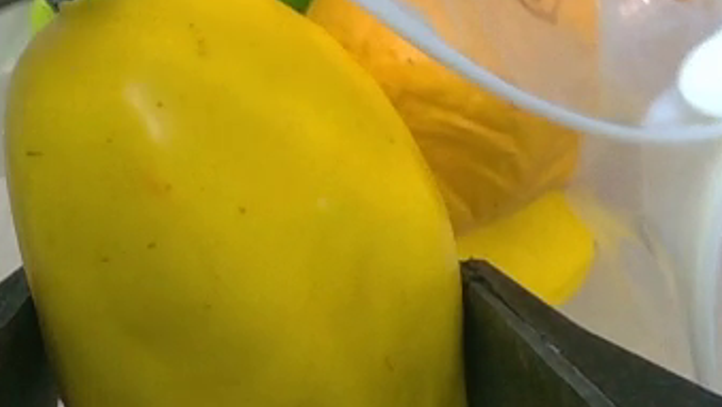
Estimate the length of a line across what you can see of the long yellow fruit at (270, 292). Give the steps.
Physical size ≈ 5.3 cm
Edge pixels: (40, 311), (458, 278)
Size in pixels = sqrt((458 - 40)^2 + (311 - 278)^2) = 419 px
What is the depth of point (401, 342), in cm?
11.3
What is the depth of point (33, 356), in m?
0.126
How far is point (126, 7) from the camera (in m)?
0.105
